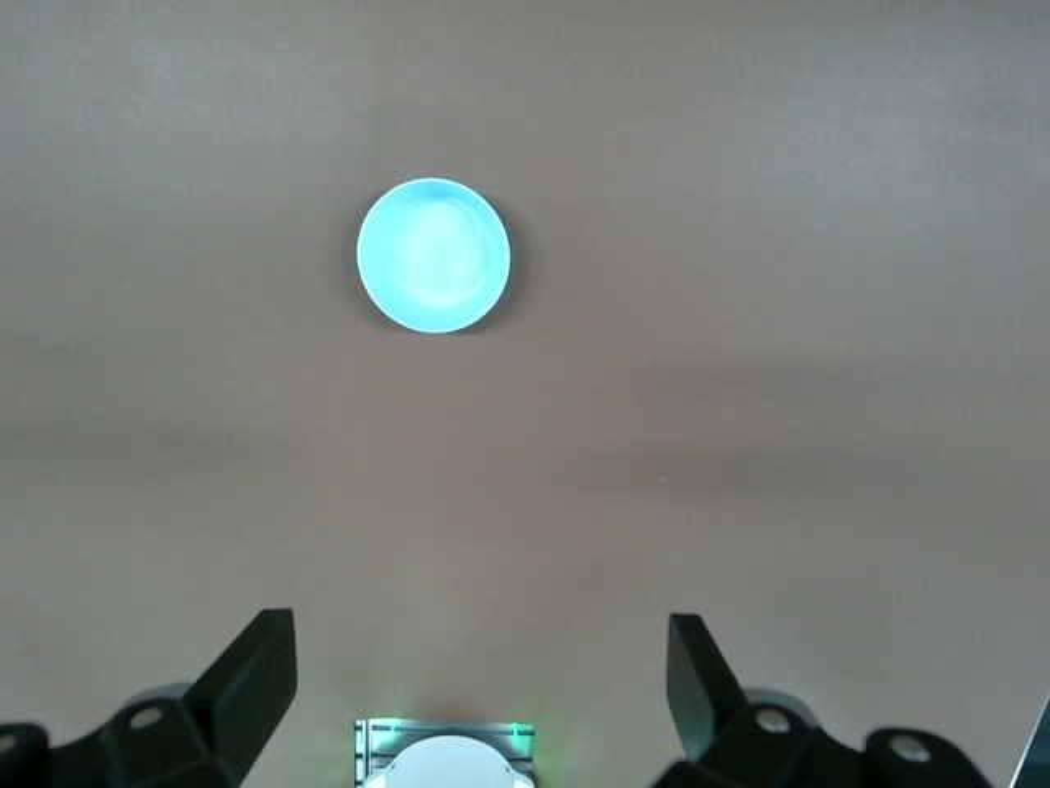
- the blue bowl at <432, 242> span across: 11.9 centimeters
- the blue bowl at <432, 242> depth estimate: 53.5 centimeters
